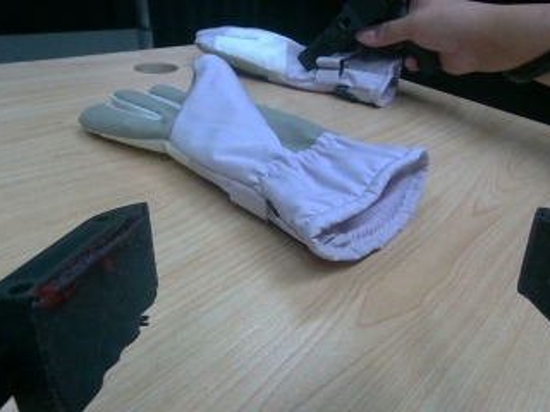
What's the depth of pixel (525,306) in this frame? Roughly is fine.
Roughly 17 centimetres from the viewpoint.
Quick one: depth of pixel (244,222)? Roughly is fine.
The depth is 22 centimetres.
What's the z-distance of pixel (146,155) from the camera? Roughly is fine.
Roughly 27 centimetres from the viewpoint.
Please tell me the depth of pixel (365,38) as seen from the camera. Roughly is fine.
38 centimetres or so.
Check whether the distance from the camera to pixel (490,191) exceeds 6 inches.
yes
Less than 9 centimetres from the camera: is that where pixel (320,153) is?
no
